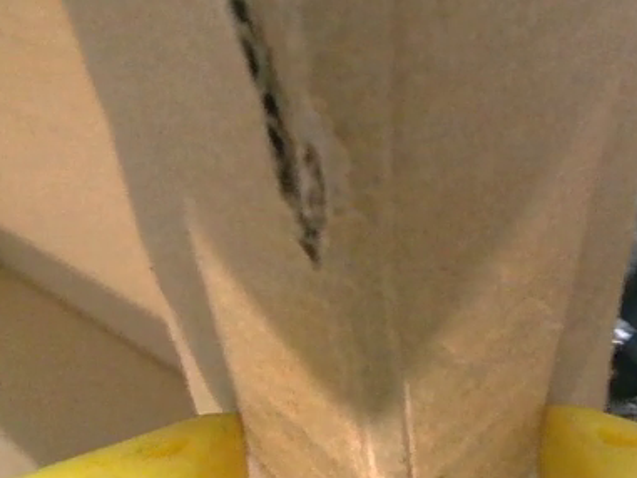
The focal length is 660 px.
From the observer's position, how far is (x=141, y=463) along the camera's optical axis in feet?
0.26

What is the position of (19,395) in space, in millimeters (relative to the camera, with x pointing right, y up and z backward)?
(-109, -57, -255)

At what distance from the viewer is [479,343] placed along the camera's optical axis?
0.07 metres

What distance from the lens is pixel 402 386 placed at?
0.06 meters

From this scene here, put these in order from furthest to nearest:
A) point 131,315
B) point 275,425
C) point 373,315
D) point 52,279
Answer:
point 52,279, point 131,315, point 275,425, point 373,315

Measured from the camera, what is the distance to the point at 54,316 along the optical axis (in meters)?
0.28

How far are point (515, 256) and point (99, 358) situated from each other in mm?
219

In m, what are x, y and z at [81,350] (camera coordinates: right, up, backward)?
(-0.090, -0.042, -0.262)

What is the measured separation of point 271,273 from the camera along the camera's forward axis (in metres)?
0.07

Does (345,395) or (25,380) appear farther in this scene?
(25,380)

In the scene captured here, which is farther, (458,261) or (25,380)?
(25,380)

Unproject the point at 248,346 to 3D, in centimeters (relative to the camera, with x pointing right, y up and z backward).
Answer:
(-0.8, -1.3, -8.0)

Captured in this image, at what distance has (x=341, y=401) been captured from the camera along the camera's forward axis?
66 mm

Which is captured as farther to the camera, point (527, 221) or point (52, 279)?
point (52, 279)

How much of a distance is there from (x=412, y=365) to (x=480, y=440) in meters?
0.02

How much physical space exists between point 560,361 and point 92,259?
0.19 metres

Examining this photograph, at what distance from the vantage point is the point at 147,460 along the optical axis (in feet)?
0.26

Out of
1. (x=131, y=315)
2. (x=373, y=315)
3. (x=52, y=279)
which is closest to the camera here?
(x=373, y=315)

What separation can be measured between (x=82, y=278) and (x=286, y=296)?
0.21m

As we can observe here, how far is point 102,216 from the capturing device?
215mm

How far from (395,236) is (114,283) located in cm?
19.9

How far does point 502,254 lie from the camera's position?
0.07m
